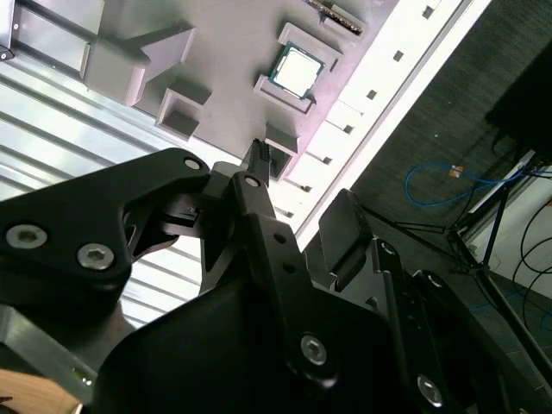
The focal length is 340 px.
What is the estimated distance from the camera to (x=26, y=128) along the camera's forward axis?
35.8cm

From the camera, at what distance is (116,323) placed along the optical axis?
0.224ft

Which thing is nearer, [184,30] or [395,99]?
[184,30]

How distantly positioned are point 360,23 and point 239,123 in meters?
0.141

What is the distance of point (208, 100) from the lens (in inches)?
12.96

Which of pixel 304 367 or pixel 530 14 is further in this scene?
pixel 530 14

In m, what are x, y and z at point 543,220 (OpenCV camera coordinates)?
(0.993, 0.060, 1.247)

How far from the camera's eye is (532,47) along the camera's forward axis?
1.063m

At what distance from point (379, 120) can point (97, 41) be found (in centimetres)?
26.0

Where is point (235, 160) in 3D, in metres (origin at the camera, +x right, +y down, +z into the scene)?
(-0.043, -0.047, 0.370)

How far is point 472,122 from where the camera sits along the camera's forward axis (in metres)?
1.199

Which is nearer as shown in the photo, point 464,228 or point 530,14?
point 530,14

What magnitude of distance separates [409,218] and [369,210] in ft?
0.632

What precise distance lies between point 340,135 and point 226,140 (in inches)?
4.61

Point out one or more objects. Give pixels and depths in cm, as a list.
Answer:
- cpu (299, 71): 29.9 cm

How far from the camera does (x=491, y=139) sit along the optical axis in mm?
1227

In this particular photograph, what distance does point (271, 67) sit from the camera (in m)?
0.311

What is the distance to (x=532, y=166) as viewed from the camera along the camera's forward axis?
0.994m
